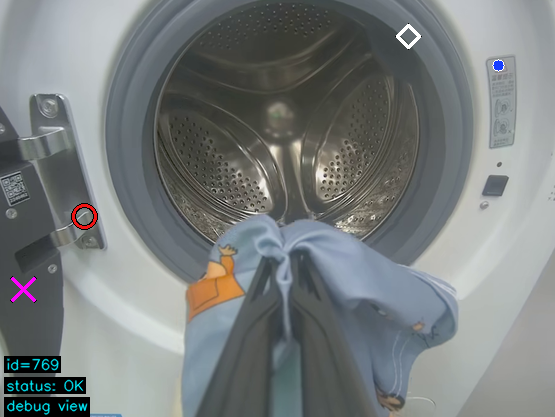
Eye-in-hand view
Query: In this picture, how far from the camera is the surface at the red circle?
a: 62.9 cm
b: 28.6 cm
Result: b: 28.6 cm
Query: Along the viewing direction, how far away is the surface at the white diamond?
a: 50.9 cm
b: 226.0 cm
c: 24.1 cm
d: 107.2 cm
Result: c: 24.1 cm
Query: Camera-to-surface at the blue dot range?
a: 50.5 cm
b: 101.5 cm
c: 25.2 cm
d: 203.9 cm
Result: c: 25.2 cm
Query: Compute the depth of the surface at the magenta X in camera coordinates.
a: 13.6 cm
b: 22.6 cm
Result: b: 22.6 cm
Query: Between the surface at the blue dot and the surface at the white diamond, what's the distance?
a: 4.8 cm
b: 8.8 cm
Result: b: 8.8 cm
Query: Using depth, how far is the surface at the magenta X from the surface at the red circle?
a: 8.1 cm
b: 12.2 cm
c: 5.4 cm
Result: a: 8.1 cm
